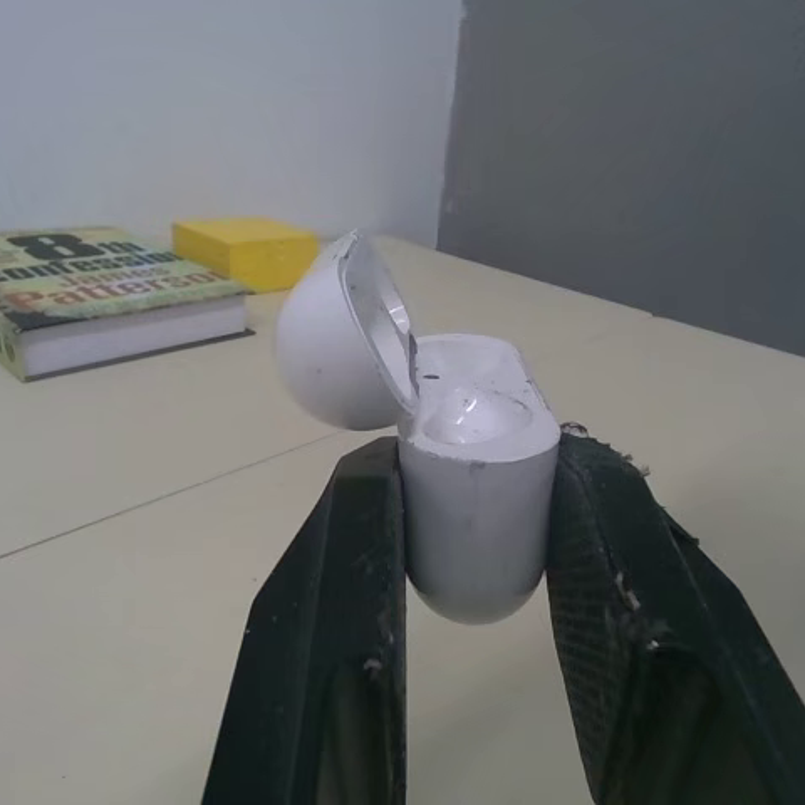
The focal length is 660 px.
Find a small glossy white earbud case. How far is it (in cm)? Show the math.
Location: (478, 431)
Edges: (327, 250), (538, 581)
Apparent span = √((538 − 327)² + (581 − 250)²) = 393 px
Physical span ≈ 5.1 cm
Depth = focal length × physical span ÷ apparent span = 660 × 5.1 ÷ 393 = 8.6 cm
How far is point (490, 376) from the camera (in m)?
0.087
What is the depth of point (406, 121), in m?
0.838
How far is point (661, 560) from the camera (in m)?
0.066
